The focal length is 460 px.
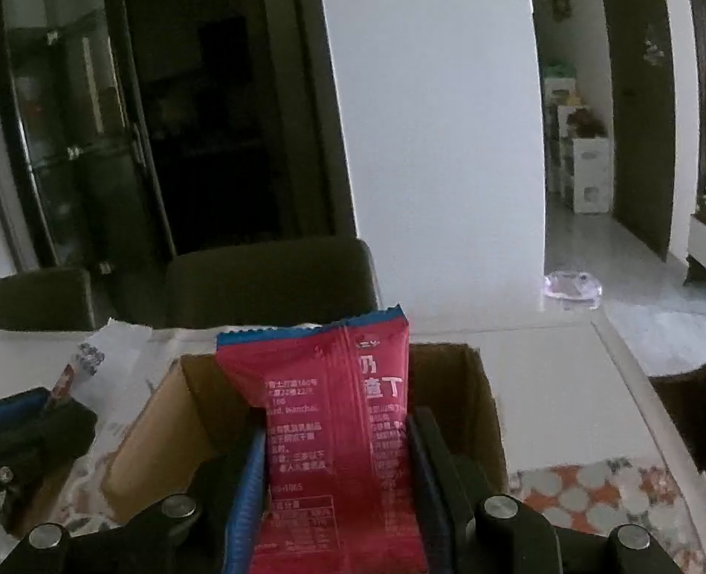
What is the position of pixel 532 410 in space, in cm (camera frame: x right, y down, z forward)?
(19.1, 12.9, 44.9)

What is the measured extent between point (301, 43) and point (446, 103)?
49.2cm

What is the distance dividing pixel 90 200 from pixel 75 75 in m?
0.521

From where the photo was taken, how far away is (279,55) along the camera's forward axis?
1355 millimetres

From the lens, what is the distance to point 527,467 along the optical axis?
1.250ft

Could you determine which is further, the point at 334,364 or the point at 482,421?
the point at 482,421

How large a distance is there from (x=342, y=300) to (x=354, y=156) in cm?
73.1

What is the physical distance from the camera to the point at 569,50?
331.7 cm

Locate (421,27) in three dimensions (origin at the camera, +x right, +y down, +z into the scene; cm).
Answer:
(19.7, -72.7, 113.3)

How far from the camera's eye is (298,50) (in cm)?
130.6

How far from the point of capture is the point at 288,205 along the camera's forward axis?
1586 millimetres

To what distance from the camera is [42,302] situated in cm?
81.0

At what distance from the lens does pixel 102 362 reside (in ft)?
0.465

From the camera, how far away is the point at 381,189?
1.353m

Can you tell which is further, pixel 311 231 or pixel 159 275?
pixel 159 275

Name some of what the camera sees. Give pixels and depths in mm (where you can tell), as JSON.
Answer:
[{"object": "box", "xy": [470, 402]}, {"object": "red snack packet", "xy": [336, 454], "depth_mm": 104}]

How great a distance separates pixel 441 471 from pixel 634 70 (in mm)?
3285

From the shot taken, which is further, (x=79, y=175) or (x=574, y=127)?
(x=574, y=127)
